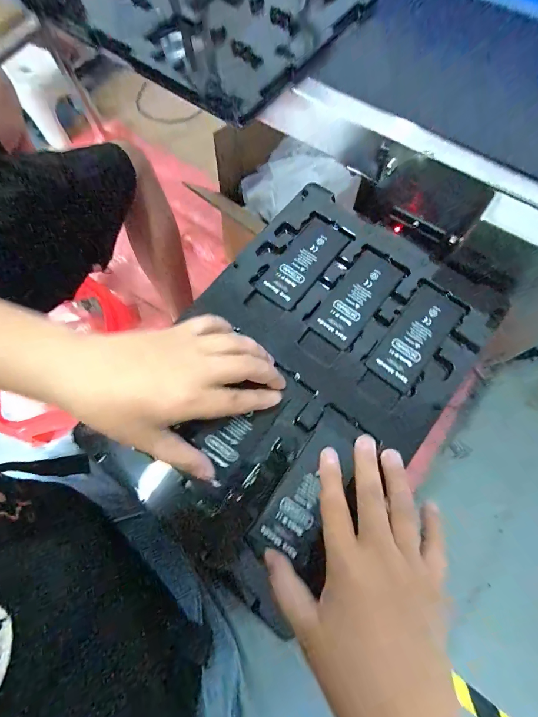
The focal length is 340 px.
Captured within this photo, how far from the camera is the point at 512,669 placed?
915 millimetres

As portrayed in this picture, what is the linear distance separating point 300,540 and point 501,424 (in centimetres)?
103.5

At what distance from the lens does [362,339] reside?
302 mm

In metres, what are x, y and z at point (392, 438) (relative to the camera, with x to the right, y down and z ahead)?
(0.098, 0.064, 0.271)

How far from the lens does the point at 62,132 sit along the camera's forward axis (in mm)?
1493

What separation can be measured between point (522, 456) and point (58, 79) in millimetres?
2038

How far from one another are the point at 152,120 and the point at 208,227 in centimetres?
68.5

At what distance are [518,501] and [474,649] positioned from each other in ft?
1.419

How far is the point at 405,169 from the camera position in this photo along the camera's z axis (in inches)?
12.52

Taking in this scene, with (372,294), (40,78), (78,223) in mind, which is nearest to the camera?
(372,294)

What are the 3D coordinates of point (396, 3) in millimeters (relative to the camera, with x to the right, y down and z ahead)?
(129, -358, 346)

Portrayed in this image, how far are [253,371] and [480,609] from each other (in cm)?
119.1

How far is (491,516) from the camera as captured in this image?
1.043 meters

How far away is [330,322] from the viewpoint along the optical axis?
30.6 cm

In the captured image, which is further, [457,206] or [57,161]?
[57,161]

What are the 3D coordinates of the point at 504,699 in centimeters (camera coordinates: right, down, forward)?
(61.7, 89.3, 89.9)

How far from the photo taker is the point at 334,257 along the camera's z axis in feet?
1.080

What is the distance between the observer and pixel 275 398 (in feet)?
0.895

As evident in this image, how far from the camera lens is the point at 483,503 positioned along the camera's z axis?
1.063 m

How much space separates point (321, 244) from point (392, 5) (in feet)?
0.834

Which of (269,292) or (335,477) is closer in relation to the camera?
(335,477)

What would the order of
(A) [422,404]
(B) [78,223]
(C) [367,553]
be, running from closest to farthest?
(C) [367,553]
(A) [422,404]
(B) [78,223]

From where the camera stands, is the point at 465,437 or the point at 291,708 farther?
the point at 465,437
